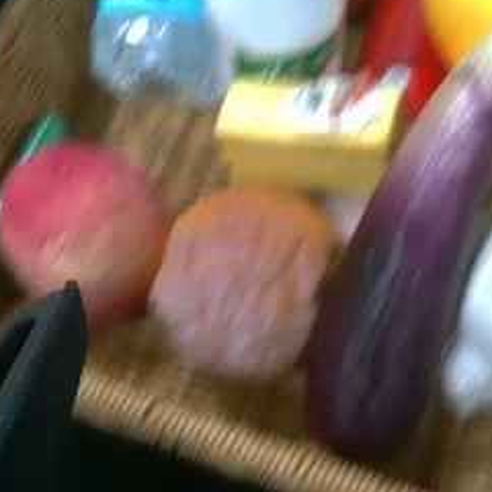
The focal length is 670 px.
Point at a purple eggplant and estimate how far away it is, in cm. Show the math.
Position in the image: (384, 326)
Edge pixels: (342, 451), (477, 45)
Size in pixels = sqrt((477 - 342)^2 + (451 - 45)^2) = 428 px
True size ≈ 14.9 cm
Depth = focal length * true size / size in pixels = 670 * 14.9 / 428 = 23.3 cm
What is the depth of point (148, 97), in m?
0.328
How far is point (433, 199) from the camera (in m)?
0.217
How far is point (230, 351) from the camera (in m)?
0.243
